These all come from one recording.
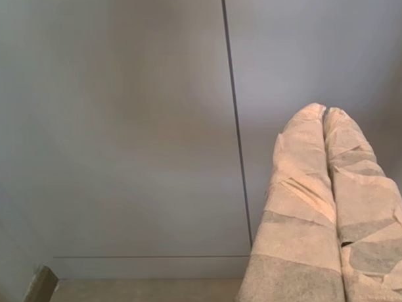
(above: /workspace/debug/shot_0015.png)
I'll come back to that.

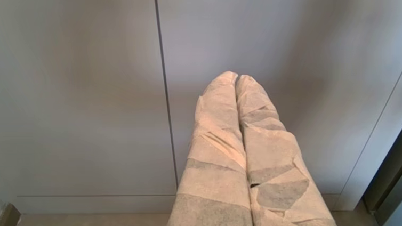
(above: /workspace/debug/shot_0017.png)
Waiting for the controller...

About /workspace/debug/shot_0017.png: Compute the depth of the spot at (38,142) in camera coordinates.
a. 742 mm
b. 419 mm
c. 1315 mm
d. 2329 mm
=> a.
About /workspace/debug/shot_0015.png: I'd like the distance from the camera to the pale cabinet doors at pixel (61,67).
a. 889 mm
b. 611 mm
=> b.
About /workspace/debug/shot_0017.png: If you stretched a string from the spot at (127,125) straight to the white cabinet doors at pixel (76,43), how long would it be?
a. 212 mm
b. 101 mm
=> a.
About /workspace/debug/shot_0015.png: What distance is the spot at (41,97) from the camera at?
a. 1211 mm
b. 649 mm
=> b.
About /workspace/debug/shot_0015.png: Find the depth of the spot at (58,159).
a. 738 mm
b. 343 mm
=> a.
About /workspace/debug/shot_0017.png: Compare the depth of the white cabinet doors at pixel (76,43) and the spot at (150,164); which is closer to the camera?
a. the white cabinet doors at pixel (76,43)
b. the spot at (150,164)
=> a.
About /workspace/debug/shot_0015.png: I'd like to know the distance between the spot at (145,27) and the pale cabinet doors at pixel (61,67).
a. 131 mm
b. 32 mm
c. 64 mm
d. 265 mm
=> a.
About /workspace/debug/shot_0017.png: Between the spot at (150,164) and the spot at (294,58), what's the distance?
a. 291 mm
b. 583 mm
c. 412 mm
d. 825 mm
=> c.
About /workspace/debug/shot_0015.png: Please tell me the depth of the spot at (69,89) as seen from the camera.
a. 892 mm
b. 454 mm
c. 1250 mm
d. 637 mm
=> d.
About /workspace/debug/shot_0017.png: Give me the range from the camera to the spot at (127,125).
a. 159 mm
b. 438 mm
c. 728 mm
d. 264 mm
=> c.
